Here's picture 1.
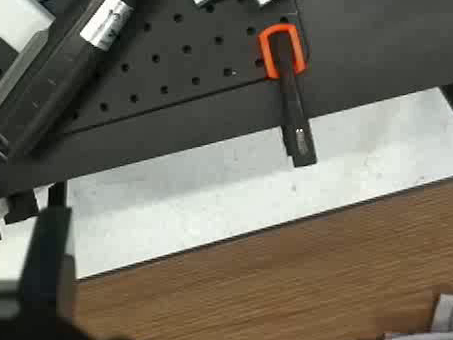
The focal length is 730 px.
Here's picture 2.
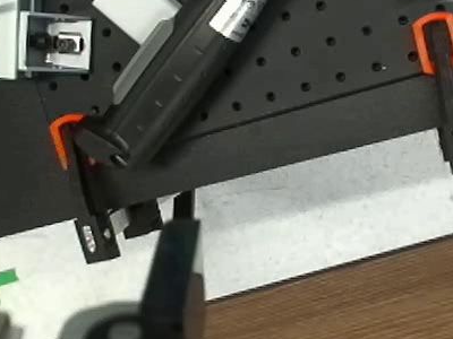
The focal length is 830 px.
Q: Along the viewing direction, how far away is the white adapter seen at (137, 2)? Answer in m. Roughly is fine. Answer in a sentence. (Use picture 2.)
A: The white adapter seen at (137, 2) is at a depth of 0.57 metres.
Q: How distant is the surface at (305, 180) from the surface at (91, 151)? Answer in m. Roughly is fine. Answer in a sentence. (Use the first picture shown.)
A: The estimated distance from the surface at (305, 180) to the surface at (91, 151) is 0.76 metres.
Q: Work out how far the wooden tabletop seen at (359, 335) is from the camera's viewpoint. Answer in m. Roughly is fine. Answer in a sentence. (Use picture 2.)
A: Judging by eye, the wooden tabletop seen at (359, 335) is 0.62 metres from the camera.
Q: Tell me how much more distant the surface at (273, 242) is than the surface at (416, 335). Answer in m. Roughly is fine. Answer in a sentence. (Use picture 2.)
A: The camera's distance to the surface at (273, 242) is greater than its distance to the surface at (416, 335) by 0.76 metres.
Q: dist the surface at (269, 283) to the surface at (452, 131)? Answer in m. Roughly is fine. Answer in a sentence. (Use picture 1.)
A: The distance of the surface at (269, 283) from the surface at (452, 131) is about 0.78 metres.
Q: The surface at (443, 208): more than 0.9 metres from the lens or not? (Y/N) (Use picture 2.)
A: Y
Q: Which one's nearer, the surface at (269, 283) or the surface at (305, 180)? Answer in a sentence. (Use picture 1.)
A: Between the surface at (305, 180) and the surface at (269, 283), the nearer to the camera turns out to be the surface at (269, 283).
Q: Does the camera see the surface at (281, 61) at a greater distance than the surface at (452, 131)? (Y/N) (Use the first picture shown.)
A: N
